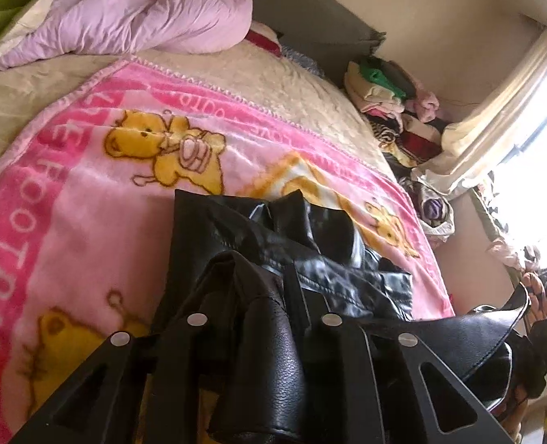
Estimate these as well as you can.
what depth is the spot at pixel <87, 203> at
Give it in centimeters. 22.9
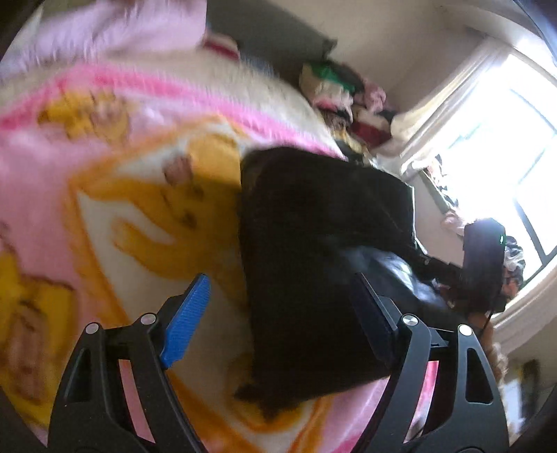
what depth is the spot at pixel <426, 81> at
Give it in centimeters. 150.2
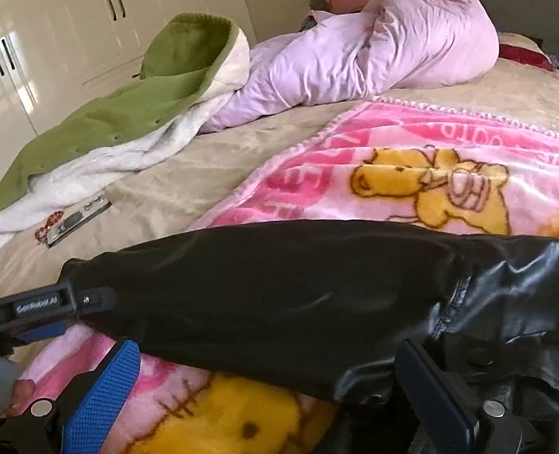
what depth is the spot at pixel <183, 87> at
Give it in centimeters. 60.9
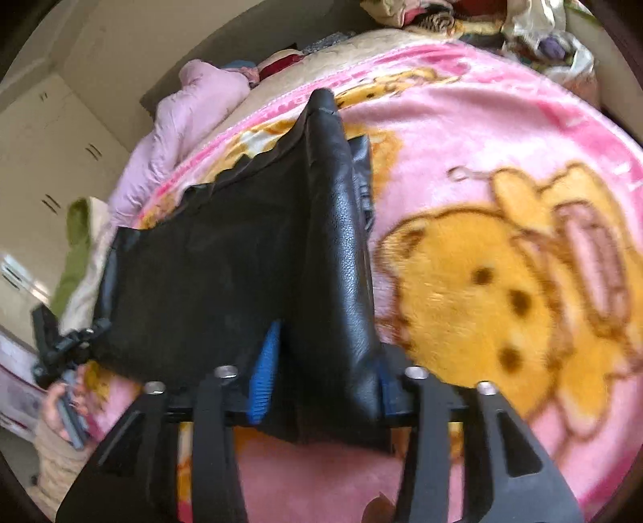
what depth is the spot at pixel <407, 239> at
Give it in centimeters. 14.8
